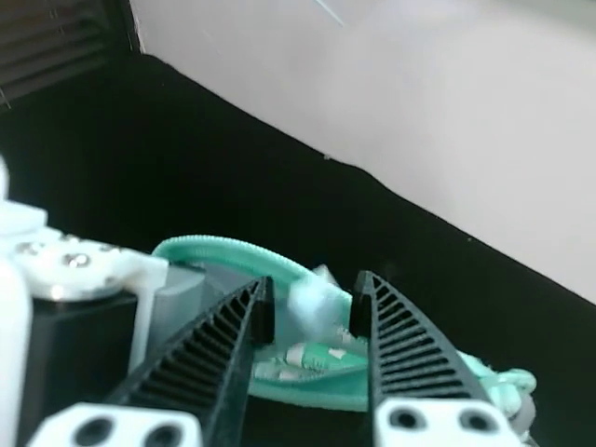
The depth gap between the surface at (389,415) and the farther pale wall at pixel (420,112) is 33.1 cm.
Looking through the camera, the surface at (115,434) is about 7.0 cm away.
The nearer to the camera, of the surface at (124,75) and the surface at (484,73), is the surface at (484,73).
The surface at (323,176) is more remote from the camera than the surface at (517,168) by 13.1 cm.
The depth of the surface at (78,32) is 63.2 cm.
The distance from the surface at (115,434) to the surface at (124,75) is 67.8 cm.
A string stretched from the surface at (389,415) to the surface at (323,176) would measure 43.9 cm.
